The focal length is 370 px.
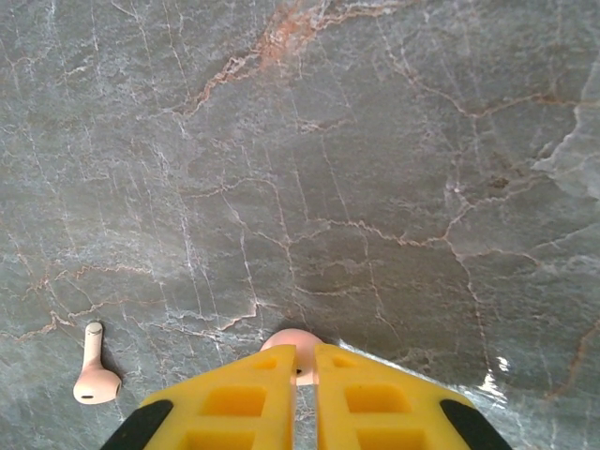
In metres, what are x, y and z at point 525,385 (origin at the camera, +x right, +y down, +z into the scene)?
(0.051, 0.038, 0.084)

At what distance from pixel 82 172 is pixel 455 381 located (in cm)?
13.3

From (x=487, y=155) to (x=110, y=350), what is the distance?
0.151 meters

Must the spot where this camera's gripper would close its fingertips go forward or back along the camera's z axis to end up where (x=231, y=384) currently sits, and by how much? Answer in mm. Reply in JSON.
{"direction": "back", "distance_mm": 24}

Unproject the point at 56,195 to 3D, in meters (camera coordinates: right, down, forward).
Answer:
(-0.092, -0.010, 0.135)

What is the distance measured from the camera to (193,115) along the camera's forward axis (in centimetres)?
10.1

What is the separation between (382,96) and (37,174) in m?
0.130

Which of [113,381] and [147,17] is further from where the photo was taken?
[113,381]

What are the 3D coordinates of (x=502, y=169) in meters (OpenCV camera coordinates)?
(0.040, -0.011, 0.074)

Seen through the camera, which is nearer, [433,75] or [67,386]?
[433,75]

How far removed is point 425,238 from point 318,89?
43mm

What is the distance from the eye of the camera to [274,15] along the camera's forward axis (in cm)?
8.5

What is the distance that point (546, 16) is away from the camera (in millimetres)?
65

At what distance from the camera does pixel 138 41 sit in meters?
0.102

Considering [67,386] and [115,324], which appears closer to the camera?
[115,324]

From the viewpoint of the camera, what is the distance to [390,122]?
0.081 meters

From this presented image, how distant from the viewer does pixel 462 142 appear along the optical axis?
0.250ft

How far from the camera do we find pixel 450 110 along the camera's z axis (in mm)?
75

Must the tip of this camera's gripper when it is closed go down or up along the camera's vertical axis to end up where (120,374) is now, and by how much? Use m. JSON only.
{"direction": "down", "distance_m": 0.027}

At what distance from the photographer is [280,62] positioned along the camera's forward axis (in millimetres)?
87

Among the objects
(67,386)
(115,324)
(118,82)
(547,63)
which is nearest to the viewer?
(547,63)

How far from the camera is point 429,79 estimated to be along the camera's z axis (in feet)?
0.247

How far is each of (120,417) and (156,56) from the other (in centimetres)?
14.7

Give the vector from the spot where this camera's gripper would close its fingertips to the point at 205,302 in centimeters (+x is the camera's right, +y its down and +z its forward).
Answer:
(-3.2, -0.9, 2.5)

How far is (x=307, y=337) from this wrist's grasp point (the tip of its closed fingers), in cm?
0.9

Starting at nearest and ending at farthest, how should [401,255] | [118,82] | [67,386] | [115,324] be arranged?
1. [401,255]
2. [118,82]
3. [115,324]
4. [67,386]

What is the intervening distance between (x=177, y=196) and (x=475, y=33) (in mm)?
87
